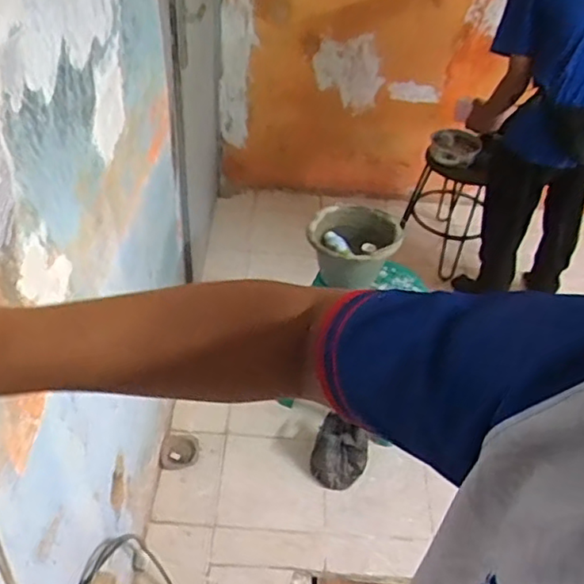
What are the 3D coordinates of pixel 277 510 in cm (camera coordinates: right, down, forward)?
(-4.2, 64.0, 182.0)

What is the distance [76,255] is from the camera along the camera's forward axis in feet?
3.350

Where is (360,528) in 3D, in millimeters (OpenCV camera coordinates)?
(189, 658, 1726)

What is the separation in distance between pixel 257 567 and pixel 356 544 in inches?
10.73

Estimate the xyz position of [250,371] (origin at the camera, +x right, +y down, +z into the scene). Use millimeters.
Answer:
(-29, 56, 443)

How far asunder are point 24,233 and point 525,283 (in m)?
2.312

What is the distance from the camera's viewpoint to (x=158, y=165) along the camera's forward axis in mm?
1619

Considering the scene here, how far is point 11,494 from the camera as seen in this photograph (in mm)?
829

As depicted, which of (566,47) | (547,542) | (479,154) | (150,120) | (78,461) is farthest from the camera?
(479,154)

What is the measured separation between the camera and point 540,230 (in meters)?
2.340

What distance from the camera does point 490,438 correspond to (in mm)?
295

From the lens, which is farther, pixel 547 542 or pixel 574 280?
pixel 574 280

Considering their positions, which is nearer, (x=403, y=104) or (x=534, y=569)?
(x=534, y=569)

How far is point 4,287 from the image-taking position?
2.486 feet

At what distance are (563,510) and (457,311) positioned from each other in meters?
0.132

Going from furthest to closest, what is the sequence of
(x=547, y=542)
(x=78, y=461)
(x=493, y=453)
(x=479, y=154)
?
(x=479, y=154) → (x=78, y=461) → (x=493, y=453) → (x=547, y=542)

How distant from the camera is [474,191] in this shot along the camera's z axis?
259.5 cm

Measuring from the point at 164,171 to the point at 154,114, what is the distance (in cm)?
18.5

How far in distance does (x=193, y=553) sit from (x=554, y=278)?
6.014ft

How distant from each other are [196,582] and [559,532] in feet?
4.999

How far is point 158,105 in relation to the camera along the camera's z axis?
1.567 m

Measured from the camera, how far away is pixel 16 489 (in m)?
0.847

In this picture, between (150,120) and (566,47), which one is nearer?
(150,120)
